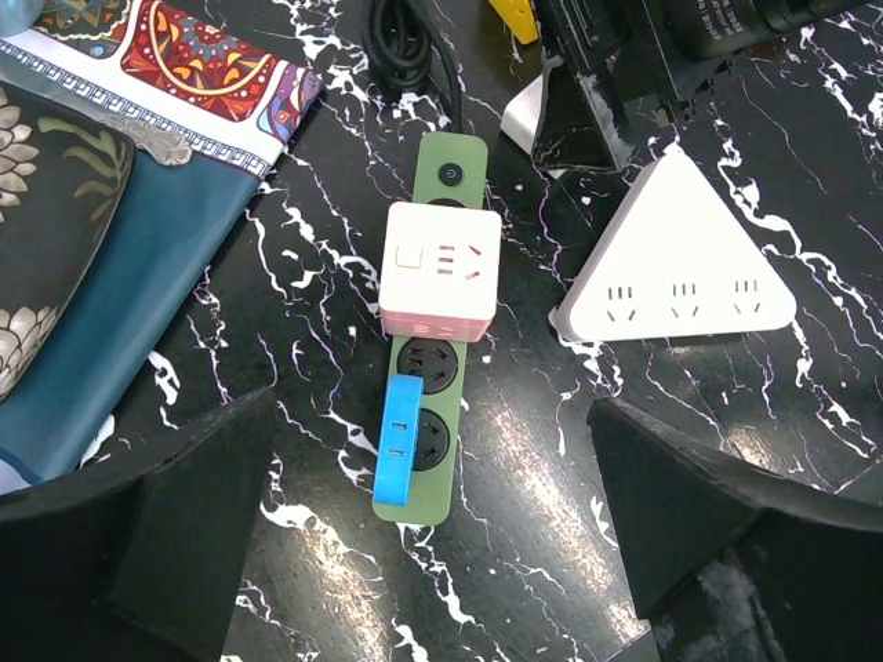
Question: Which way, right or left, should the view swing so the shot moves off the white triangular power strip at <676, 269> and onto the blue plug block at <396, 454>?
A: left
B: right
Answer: A: left

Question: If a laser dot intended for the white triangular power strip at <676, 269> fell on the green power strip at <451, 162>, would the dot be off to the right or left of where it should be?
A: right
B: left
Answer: B: left

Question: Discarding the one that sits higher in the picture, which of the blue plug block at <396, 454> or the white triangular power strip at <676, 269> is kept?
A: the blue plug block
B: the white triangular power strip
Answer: A: the blue plug block

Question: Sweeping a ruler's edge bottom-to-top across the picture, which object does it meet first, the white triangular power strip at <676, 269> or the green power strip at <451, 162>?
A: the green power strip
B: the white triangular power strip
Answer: B: the white triangular power strip

